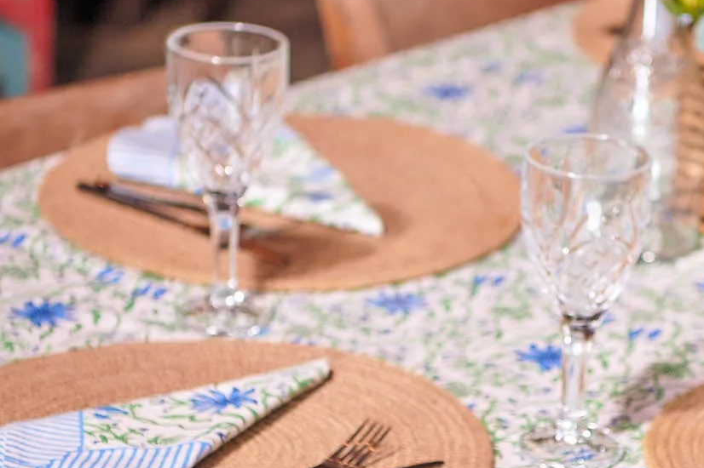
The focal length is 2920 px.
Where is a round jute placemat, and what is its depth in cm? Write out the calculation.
Location: (377, 166)
Edge pixels: (57, 227), (517, 200)
Span in the image = sqrt((517 - 57)^2 + (227 - 200)^2) = 461 px
Actual span: about 34.2 cm
Depth = focal length * actual span / span in the image = 2920 * 34.2 / 461 = 216.6 cm
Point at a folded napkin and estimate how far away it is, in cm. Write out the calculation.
Location: (270, 183)
Edge pixels: (110, 142), (379, 217)
Span in the image = sqrt((379 - 110)^2 + (217 - 142)^2) = 279 px
Actual span: about 20.9 cm
Depth = focal length * actual span / span in the image = 2920 * 20.9 / 279 = 218.7 cm
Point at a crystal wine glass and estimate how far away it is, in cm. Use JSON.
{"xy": [582, 268], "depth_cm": 182.4}
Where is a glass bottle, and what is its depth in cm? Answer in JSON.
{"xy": [655, 71], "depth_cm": 214.4}
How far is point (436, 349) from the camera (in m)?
1.98
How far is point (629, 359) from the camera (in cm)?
198.3
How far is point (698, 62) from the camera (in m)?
2.12
